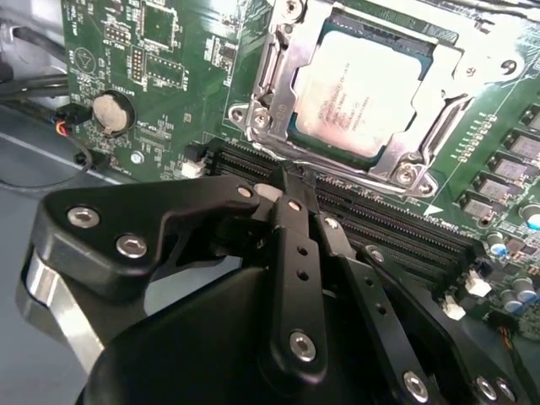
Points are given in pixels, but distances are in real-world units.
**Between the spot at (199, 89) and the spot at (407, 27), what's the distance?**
Roughly 9.2 cm.

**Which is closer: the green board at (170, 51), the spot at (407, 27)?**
The spot at (407, 27).

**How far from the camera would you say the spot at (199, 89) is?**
Roughly 15.9 cm.

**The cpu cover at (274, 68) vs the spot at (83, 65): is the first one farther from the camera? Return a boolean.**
False

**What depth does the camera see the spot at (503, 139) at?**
Roughly 13.3 cm.

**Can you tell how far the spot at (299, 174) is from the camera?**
Roughly 15.3 cm.

